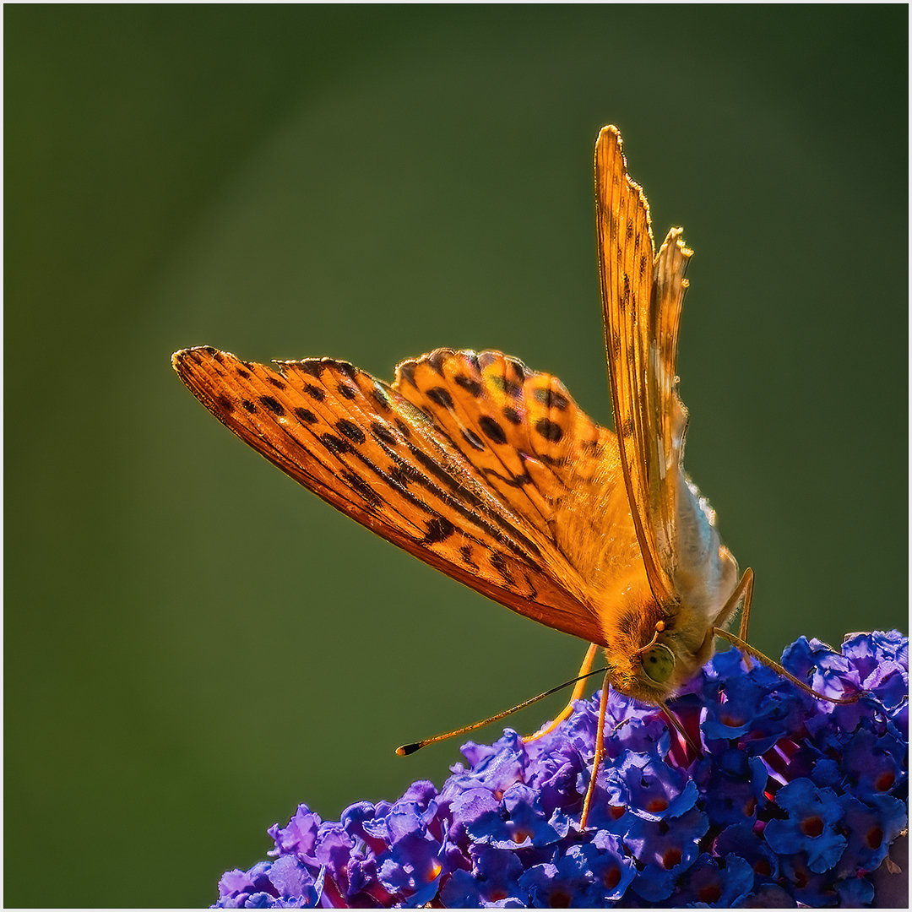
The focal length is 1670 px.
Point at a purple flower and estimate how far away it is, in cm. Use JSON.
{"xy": [648, 801], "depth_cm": 10.8}
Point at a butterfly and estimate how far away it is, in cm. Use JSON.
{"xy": [528, 465], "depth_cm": 12.3}
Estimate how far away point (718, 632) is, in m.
0.116
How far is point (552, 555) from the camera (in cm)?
11.7
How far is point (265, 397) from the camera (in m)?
0.119
